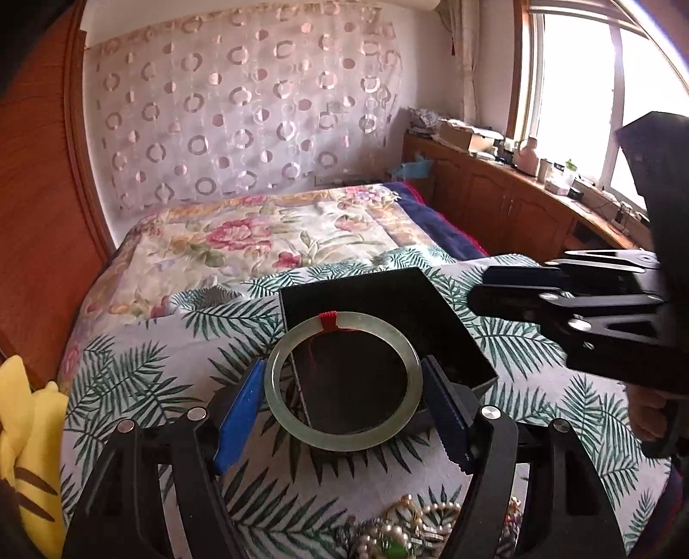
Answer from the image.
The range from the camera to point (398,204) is 120.6 cm.
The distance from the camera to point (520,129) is 130.9 cm.
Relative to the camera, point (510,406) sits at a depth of 18.7 cm.
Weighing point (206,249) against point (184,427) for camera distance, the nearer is point (184,427).
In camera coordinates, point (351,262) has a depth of 81.2 cm.
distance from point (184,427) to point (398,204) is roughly 127.2 cm
